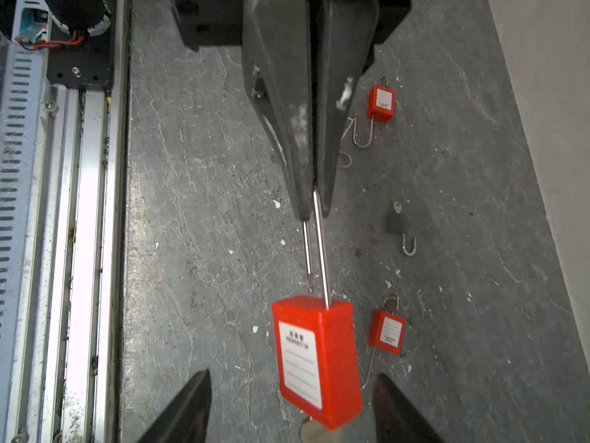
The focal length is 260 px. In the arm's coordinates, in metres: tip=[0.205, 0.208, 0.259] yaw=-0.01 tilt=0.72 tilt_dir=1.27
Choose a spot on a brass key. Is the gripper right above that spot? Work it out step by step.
Brass key: pixel (317, 440)
Where the gripper would land: (240, 322)
Error right in the image: about 0.097 m
Error up in the image: about -0.135 m
Image right, in the arm's axes = (cos(yaw), sin(yaw)) = (cos(-0.01), sin(-0.01)) = (1.000, -0.010)
Image up, in the arm's axes = (-sin(yaw), cos(yaw)) = (0.010, 1.000)
Move = error right * image right + error up * image up = 0.097 * (1.000, -0.010) + (-0.135) * (0.010, 1.000) = (0.096, -0.136) m
Target = tip + move = (0.205, 0.208) + (0.096, -0.136) = (0.301, 0.072) m
Distance to move = sqrt(0.096^2 + (-0.136)^2) = 0.166 m
Lined up (within 0.02 m)? 0.166 >= 0.02, so no
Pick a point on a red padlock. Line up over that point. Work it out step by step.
Red padlock: pixel (317, 361)
Where the gripper would land: (240, 322)
Error right in the image: about 0.014 m
Error up in the image: about 0.004 m
Image right, in the arm's axes = (cos(yaw), sin(yaw)) = (cos(-0.01), sin(-0.01)) = (1.000, -0.010)
Image up, in the arm's axes = (-sin(yaw), cos(yaw)) = (0.010, 1.000)
Move = error right * image right + error up * image up = 0.014 * (1.000, -0.010) + 0.004 * (0.010, 1.000) = (0.014, 0.004) m
Target = tip + move = (0.205, 0.208) + (0.014, 0.004) = (0.219, 0.212) m
Distance to move = sqrt(0.014^2 + 0.004^2) = 0.015 m
Lined up before the move (within 0.02 m)? 0.015 < 0.02, so yes
